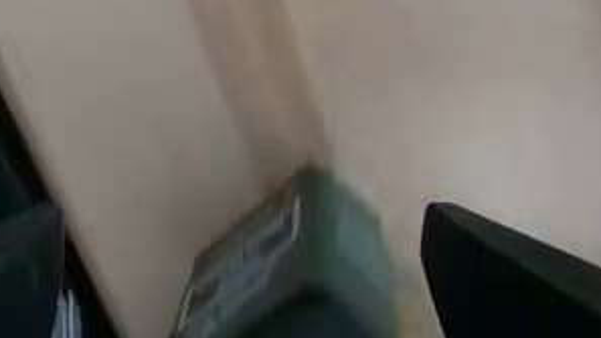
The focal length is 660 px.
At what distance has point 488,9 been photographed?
190 millimetres

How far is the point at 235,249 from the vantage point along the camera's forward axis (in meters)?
0.190

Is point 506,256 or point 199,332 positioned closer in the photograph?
point 506,256

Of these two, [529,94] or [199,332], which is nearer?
[199,332]

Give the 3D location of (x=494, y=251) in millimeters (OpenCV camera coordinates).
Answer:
(27, 11, 99)

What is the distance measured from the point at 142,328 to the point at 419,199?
0.345 ft

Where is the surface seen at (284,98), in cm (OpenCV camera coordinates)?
(-0.5, -2.2, 20.0)

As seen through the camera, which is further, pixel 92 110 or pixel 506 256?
pixel 92 110

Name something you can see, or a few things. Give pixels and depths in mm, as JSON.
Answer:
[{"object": "dark blocky container", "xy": [280, 306], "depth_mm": 139}]

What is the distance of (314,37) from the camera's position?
19.4 centimetres

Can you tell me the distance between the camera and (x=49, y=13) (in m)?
0.193

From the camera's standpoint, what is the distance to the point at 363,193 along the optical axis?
21.0cm

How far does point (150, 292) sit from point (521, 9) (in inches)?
5.76

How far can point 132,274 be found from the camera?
224 mm

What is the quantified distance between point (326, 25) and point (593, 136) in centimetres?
8.2

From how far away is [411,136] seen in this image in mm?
203

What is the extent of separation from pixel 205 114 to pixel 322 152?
38 millimetres

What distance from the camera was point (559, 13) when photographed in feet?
0.624
